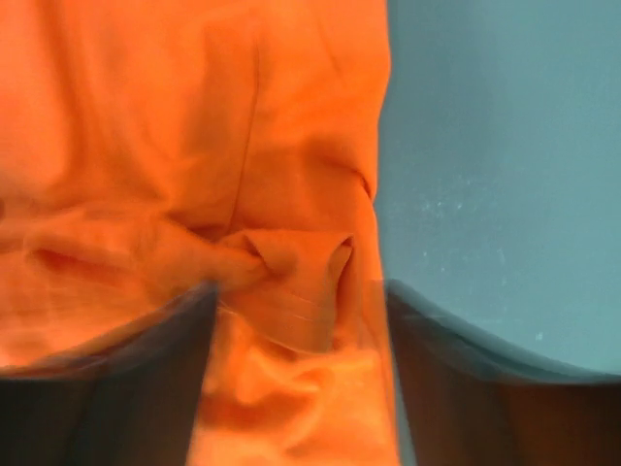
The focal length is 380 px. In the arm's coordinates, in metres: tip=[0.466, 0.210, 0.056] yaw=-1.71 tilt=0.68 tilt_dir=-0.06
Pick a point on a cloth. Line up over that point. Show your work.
Cloth: pixel (188, 141)
Going straight down, the gripper lands at: (300, 287)
Offset right in the picture ≈ -0.043 m
Offset up in the picture ≈ 0.056 m
Picture right, in the arm's axes = (cos(yaw), sin(yaw)) = (cos(-1.71), sin(-1.71)) = (-0.139, -0.990)
Picture up, in the arm's axes = (-sin(yaw), cos(yaw)) = (0.990, -0.139)
Move = offset right * picture right + offset up * picture up = -0.043 * (-0.139, -0.990) + 0.056 * (0.990, -0.139) = (0.061, 0.035) m
Goal = tip + move = (0.466, 0.210) + (0.061, 0.035) = (0.527, 0.245) m
Length of the move = sqrt(0.061^2 + 0.035^2) = 0.070 m
Lined up to begin with (within 0.02 m)? 0.070 >= 0.02, so no
